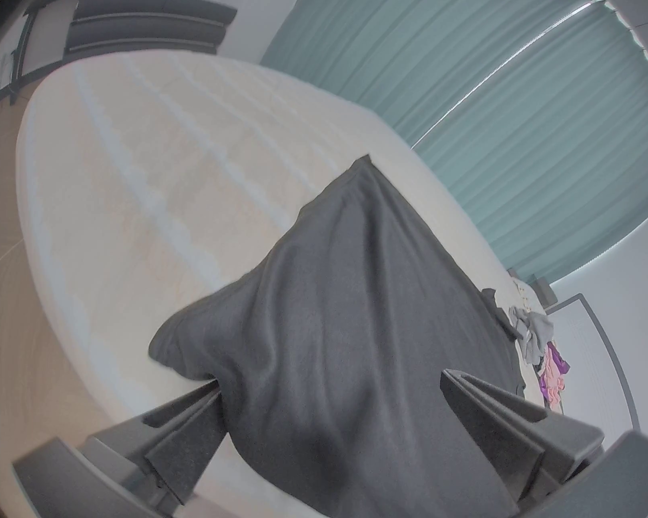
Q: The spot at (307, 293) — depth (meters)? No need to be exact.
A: ~0.14 meters.
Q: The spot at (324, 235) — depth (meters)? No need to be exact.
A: ~0.19 meters.
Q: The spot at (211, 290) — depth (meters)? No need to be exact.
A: ~0.11 meters.
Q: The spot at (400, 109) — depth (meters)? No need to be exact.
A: ~1.30 meters.
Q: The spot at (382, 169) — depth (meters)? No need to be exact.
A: ~0.42 meters.
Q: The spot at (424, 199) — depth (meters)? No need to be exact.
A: ~0.50 meters.
